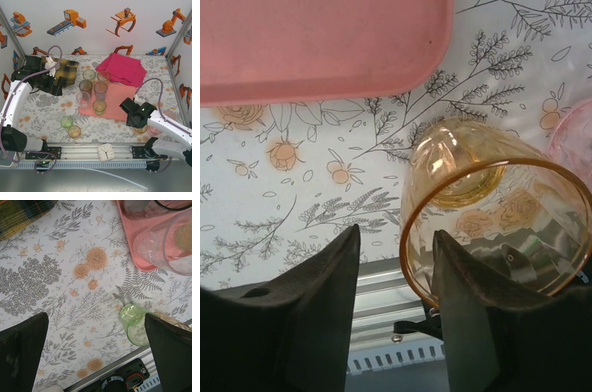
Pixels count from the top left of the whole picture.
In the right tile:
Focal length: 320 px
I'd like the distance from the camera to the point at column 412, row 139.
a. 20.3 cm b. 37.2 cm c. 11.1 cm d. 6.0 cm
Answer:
a
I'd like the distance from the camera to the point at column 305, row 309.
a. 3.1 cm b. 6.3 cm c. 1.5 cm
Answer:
b
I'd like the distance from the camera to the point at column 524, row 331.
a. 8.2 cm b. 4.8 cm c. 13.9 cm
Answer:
b
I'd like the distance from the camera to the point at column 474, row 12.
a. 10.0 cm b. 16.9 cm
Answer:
b
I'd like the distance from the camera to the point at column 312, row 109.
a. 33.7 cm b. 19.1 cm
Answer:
b
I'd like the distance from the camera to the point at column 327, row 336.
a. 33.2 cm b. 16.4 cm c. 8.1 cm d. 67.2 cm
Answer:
c
